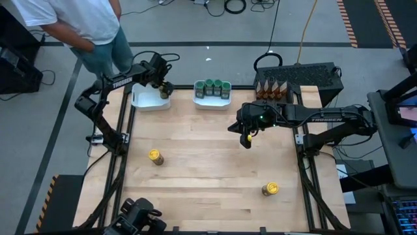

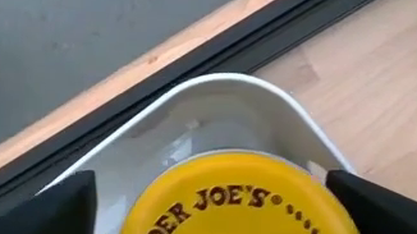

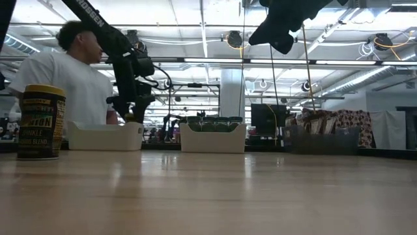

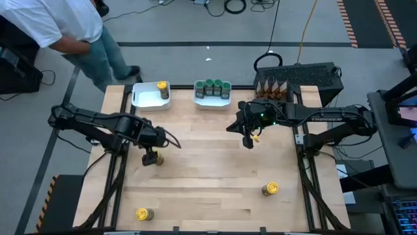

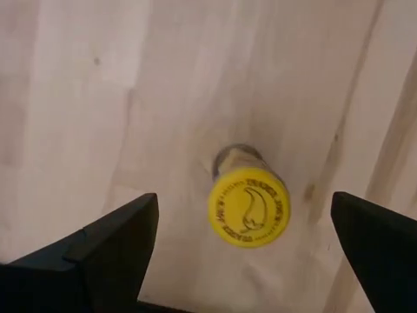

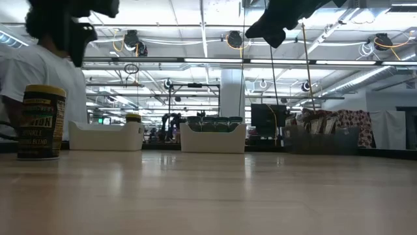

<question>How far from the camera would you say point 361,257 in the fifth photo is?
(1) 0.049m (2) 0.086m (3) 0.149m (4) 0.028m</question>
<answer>2</answer>
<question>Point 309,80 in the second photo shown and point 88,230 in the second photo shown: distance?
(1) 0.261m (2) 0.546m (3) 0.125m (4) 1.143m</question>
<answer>3</answer>
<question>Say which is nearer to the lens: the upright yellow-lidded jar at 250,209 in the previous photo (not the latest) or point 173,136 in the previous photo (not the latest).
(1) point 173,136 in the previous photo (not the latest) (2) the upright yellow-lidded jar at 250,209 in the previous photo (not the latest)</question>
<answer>2</answer>
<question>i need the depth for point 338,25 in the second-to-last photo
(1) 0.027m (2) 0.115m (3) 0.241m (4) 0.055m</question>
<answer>3</answer>
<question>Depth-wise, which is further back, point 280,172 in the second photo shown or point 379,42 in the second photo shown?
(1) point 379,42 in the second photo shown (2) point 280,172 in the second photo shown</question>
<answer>1</answer>
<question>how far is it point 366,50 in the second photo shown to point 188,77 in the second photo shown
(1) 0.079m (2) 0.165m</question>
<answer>1</answer>
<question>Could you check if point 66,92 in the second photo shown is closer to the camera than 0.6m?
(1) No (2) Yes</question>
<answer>1</answer>
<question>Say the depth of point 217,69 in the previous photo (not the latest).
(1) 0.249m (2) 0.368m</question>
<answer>1</answer>
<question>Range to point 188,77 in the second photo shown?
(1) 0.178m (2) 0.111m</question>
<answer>1</answer>
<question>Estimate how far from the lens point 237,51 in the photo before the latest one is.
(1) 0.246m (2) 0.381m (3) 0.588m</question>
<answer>1</answer>
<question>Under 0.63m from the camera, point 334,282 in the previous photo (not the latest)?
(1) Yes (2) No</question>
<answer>1</answer>
